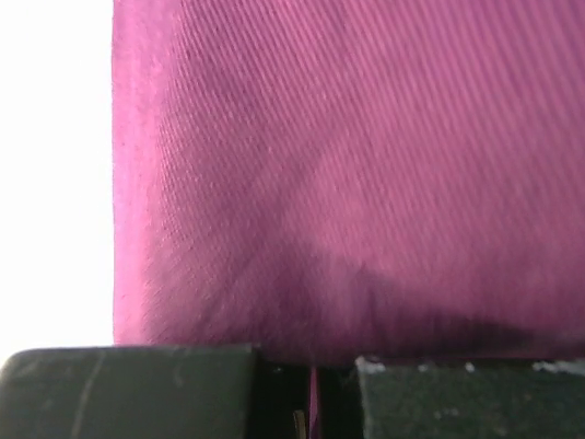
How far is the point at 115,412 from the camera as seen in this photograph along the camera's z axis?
1.24 inches

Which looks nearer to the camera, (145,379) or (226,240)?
(145,379)

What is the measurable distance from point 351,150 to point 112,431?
0.06 metres

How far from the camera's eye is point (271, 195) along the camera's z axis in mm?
80

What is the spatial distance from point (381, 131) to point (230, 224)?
0.03 meters

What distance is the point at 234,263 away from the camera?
8.4 centimetres

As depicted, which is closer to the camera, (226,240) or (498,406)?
(498,406)

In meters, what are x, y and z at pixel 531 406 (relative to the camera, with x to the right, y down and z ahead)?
(0.017, 0.013, 0.029)

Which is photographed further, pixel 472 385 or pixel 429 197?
pixel 429 197

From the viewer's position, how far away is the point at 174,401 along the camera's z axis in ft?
0.10

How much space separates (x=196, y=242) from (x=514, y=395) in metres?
0.07

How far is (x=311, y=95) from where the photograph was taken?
7.5 cm

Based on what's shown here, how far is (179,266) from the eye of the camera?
0.292ft

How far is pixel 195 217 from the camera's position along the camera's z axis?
3.42 inches

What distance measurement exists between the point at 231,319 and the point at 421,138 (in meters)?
0.05

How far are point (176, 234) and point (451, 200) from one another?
0.176ft

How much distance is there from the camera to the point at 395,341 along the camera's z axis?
7.5 centimetres

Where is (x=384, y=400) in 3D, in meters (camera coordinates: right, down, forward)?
(0.007, 0.013, 0.031)

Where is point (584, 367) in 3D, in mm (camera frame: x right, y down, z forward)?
(23, 12, 33)

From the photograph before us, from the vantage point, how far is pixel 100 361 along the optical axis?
0.112 feet
